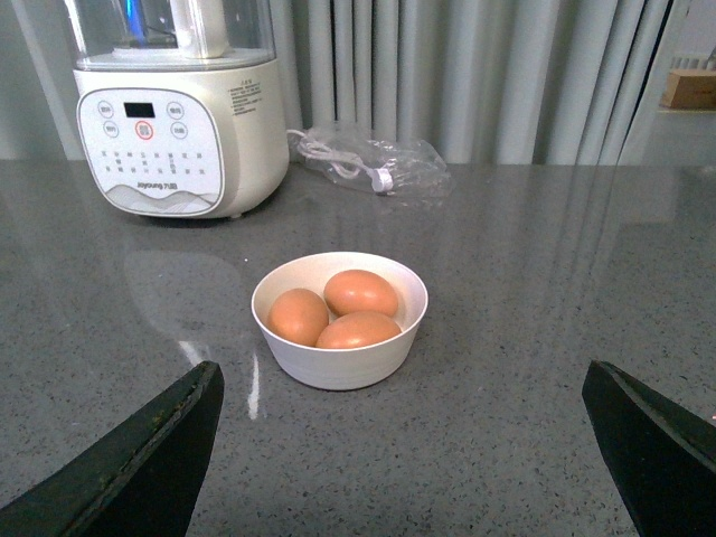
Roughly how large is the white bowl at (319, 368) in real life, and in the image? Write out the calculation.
True size ≈ 10.9 cm
Edges: (256, 321), (420, 321)
Apparent size = 420 − 256 = 164 px
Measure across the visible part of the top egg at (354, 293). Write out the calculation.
True size ≈ 5.4 cm
Edges: (323, 293), (396, 293)
Apparent size = 396 − 323 = 73 px
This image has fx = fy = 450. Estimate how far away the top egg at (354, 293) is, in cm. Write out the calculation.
Distance from the camera = focal length × true size / apparent size = 450 × 5.4 / 73 = 33.3 cm
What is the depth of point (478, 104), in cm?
67.4
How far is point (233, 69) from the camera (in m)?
0.435
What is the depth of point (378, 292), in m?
0.321
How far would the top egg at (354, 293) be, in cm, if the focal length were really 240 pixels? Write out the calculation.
Distance from the camera = focal length × true size / apparent size = 240 × 5.4 / 73 = 17.8 cm
